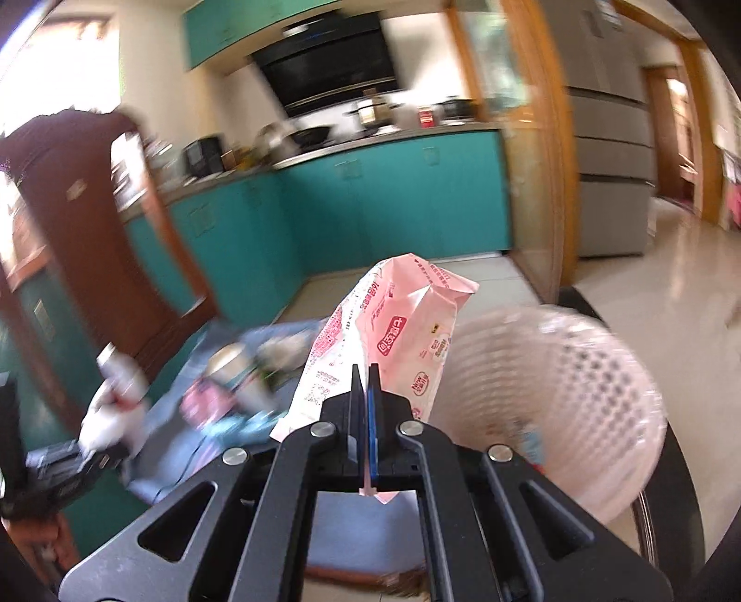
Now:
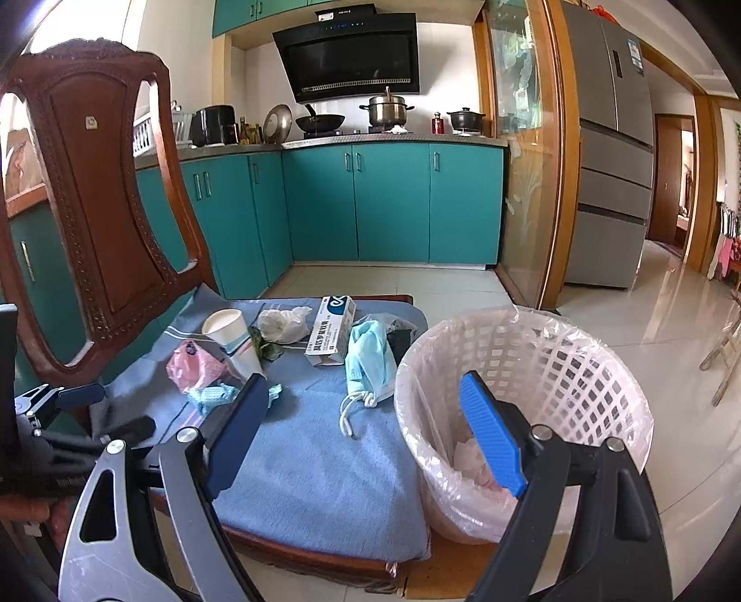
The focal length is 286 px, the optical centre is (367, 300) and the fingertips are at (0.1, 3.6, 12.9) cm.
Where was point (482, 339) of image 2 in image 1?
[480, 343]
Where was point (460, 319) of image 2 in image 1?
[458, 326]
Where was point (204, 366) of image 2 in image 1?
[217, 401]
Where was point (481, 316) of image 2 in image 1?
[478, 320]
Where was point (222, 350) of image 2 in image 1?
[228, 386]
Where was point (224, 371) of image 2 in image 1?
[235, 403]
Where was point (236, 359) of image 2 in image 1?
[242, 393]
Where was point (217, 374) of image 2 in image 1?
[228, 407]
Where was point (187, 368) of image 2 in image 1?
[200, 405]
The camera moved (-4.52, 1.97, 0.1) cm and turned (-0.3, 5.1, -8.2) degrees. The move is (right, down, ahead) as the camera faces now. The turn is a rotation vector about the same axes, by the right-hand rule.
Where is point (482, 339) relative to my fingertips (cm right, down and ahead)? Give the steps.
Same point in image 1: (480, 343)
Lens distortion: small
With the camera's turn undone = (480, 343) rotated by (0.3, -5.1, 8.2) degrees = (445, 354)
Parallax in x = 445 - 482 = -37 px
Pixels from centre = 445 - 367 = 78 px
Depth = (focal length · move right - pixels from centre · move ahead) / parallax = (286 · (-4.52) - 78 · 0.1) / (-37) = (-1292.72 - 7.8) / (-37) = -1300.52 / (-37) = 35.1 cm
Right of the camera ≈ 15.1 cm
Down from the camera ≈ 5.1 cm
Offset = (right, down, depth) - fingertips = (15.1, 5.1, 35.1) - (0.1, 3.6, 12.9) = (15.0, 1.5, 22.2) cm
Between the fingers? no
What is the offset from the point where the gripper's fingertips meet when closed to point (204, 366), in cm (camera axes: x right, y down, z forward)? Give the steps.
Same point in image 1: (217, 401)
Lens distortion: too large to triangulate
Depth ≈ 28.4 cm
Right of the camera ≈ -18.7 cm
Down from the camera ≈ 7.6 cm
Offset = (right, down, depth) - fingertips = (-18.7, 7.6, 28.4) - (0.1, 3.6, 12.9) = (-18.8, 4.0, 15.5) cm
Between the fingers? no
